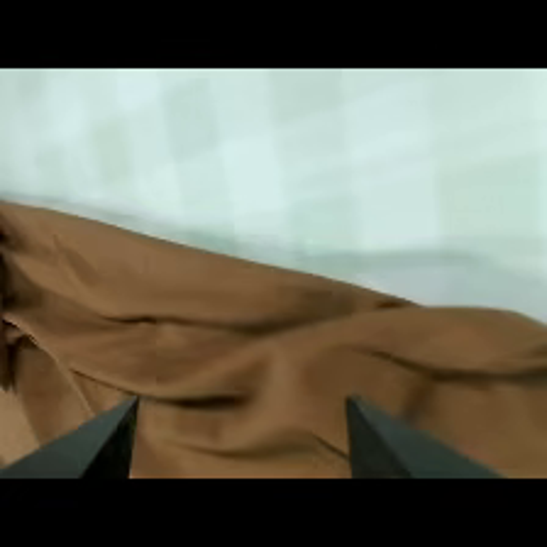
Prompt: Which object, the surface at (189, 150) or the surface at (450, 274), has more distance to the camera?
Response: surface at (189, 150)

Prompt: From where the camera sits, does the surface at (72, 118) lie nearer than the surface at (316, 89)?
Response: No

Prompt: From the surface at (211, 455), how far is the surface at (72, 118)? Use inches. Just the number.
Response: 9.8

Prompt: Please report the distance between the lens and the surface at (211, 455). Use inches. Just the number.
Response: 12.7

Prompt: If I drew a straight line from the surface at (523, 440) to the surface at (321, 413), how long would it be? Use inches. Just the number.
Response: 3.5

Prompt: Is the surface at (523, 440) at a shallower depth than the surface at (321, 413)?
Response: Yes

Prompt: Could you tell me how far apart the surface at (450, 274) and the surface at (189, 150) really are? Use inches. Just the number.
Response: 6.5

